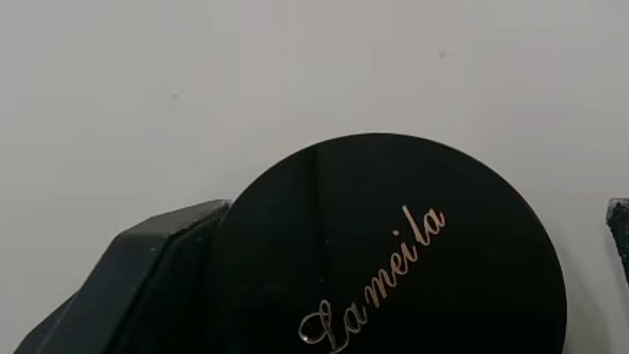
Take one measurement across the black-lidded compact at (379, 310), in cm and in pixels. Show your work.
Real size: about 4.8 cm
Opposite edges: (208, 310), (566, 310)
Size in pixels = 566 - 208 = 358 px
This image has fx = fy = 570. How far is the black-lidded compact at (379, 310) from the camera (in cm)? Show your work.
Distance from the camera = focal length * real size / size in pixels = 570 * 4.8 / 358 = 7.6 cm
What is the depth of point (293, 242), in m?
0.079
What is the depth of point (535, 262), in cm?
7.8
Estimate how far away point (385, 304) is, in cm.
7.5
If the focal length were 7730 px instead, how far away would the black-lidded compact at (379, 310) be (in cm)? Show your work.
Distance from the camera = focal length * real size / size in pixels = 7730 * 4.8 / 358 = 103.6 cm
